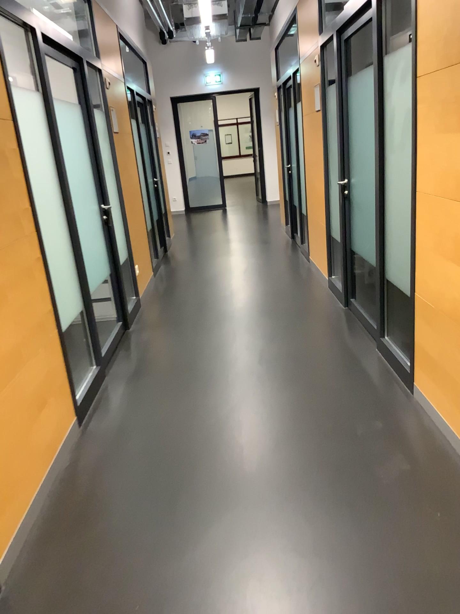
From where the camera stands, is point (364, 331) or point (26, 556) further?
point (364, 331)

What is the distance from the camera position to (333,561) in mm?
1722

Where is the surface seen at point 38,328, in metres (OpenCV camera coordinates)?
(-0.85, 0.13, 2.28)

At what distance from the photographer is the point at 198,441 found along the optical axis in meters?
2.51

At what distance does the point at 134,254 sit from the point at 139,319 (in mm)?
736

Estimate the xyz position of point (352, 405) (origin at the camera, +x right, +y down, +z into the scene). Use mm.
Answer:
(651, 554, 2695)

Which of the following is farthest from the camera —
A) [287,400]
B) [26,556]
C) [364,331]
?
[364,331]

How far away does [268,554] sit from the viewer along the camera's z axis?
5.83 ft

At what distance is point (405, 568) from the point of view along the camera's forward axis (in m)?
1.67

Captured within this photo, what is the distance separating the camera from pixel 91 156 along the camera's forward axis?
3.78 meters

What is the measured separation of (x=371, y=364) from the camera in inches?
123

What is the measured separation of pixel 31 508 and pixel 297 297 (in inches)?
118

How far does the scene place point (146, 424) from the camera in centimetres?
272

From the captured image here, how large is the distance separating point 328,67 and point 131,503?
3425 mm

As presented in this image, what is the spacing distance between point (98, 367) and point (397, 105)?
234 centimetres

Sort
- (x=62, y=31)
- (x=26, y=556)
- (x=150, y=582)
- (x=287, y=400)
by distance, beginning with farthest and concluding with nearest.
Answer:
1. (x=62, y=31)
2. (x=287, y=400)
3. (x=26, y=556)
4. (x=150, y=582)

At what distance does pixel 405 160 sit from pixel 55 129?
1.93m

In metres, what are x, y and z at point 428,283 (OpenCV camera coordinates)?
(0.93, -0.08, 2.37)

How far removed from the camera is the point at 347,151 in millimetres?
3807

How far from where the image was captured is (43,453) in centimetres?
223

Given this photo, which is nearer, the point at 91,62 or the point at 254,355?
the point at 254,355

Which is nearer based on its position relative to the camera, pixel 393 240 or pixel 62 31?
pixel 393 240

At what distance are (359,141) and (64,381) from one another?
252 cm
